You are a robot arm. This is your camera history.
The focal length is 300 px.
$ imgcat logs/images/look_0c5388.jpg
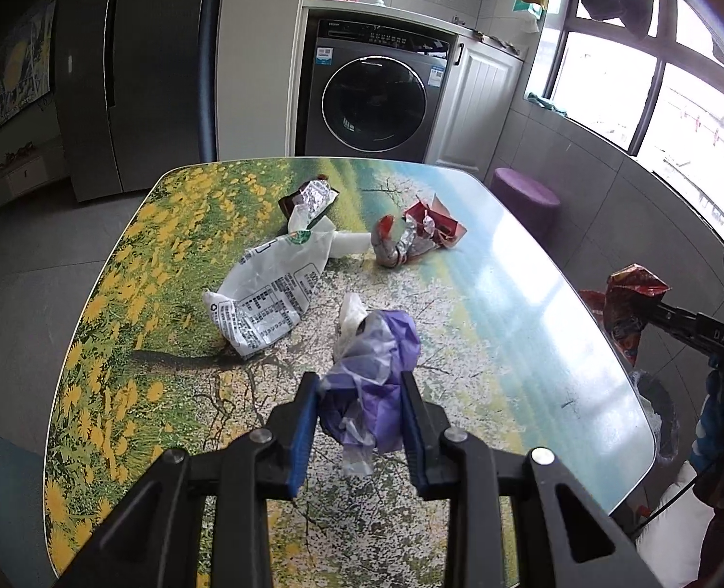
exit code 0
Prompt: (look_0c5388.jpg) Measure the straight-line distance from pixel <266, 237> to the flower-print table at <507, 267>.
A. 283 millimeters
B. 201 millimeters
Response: A. 283 millimeters

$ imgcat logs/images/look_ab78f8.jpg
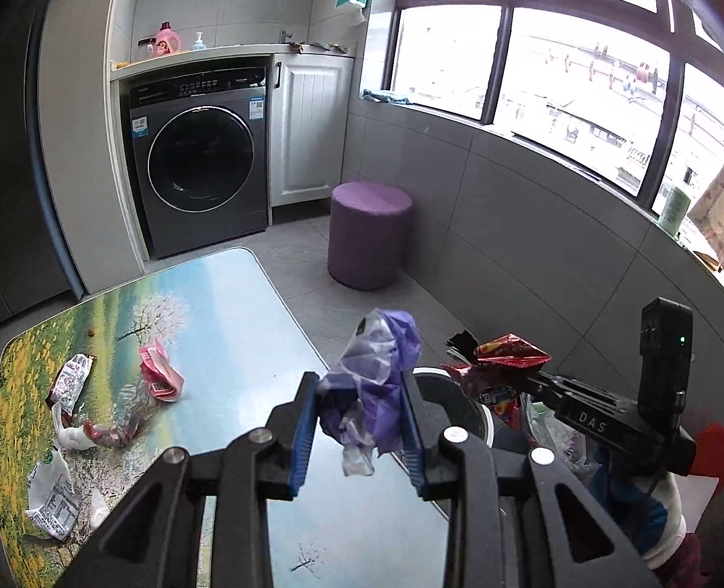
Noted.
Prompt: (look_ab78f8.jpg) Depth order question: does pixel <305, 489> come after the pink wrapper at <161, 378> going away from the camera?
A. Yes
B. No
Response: B. No

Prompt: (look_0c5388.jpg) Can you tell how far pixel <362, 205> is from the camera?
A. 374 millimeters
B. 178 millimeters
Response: A. 374 millimeters

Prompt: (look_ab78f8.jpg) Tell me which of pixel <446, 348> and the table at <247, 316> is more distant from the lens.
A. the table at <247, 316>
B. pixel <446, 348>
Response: B. pixel <446, 348>

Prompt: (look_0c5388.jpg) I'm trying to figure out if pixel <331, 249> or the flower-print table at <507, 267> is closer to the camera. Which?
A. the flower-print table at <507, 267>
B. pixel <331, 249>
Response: B. pixel <331, 249>

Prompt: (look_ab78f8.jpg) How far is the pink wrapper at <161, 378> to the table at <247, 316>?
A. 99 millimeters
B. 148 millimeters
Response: B. 148 millimeters

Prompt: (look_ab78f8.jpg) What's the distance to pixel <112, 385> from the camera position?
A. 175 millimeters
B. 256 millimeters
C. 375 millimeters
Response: B. 256 millimeters

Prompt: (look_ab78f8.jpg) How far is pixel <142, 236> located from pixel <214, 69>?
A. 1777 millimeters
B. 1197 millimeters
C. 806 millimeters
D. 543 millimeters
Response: C. 806 millimeters

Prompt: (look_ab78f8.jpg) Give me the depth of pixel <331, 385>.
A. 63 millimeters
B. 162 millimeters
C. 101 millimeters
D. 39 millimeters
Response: C. 101 millimeters

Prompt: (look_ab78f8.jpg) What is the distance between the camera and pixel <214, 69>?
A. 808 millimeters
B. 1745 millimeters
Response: A. 808 millimeters

